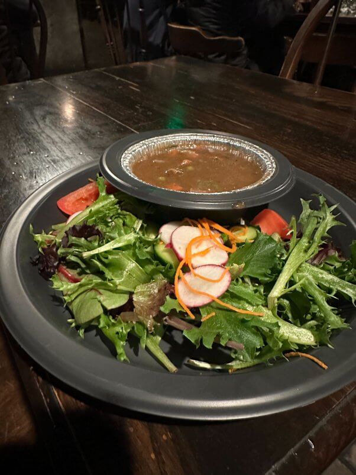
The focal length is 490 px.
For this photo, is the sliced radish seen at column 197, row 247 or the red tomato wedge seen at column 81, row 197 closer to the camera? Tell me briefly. The sliced radish is in front.
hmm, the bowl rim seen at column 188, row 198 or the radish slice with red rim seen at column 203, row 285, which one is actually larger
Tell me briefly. The bowl rim, in real size.
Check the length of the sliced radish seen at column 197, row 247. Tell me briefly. Maybe 0.040 metres.
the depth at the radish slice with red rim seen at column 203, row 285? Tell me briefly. 0.298 metres, roughly.
